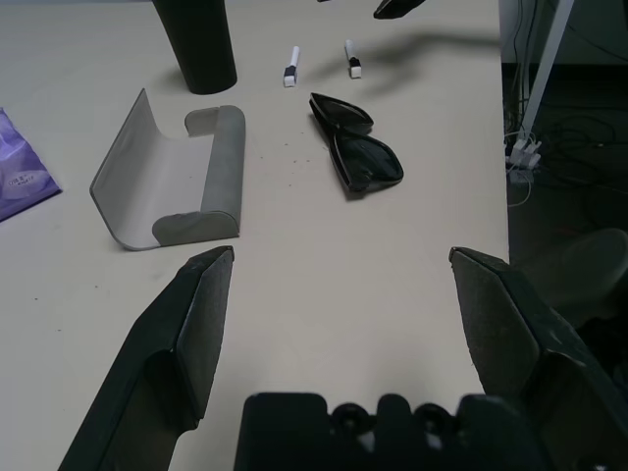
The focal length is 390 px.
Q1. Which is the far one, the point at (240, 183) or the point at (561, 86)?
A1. The point at (561, 86) is further.

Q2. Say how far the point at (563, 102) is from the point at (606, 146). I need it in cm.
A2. ~37.7 cm

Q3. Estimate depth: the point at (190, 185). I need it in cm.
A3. Close to 31.5 cm.

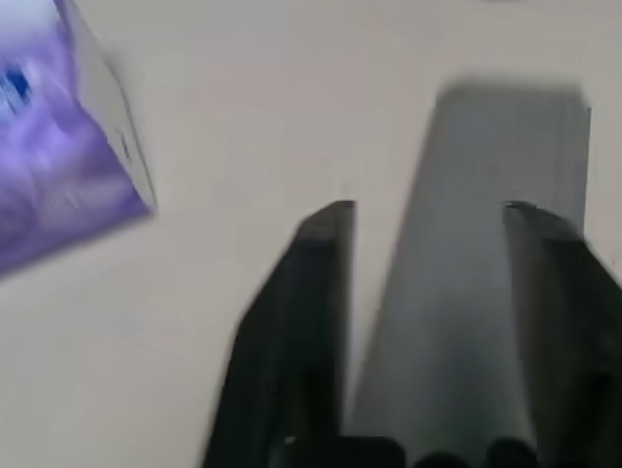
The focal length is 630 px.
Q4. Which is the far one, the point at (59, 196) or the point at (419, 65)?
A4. The point at (419, 65) is further.

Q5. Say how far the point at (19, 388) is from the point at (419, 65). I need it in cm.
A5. ~20.2 cm

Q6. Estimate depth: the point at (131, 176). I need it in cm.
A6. Close to 24.2 cm.

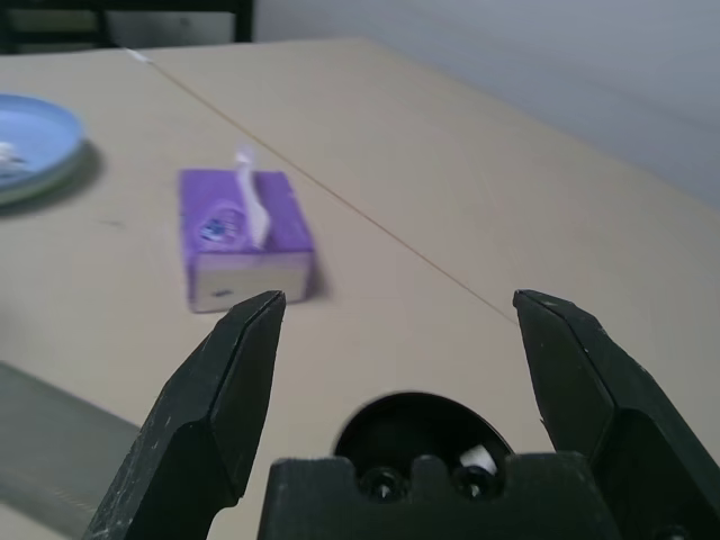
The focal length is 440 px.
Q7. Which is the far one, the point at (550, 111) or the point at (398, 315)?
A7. The point at (550, 111) is further.

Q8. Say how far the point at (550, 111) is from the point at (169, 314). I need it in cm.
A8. ~132.4 cm

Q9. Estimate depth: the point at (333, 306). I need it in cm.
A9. Close to 39.9 cm.

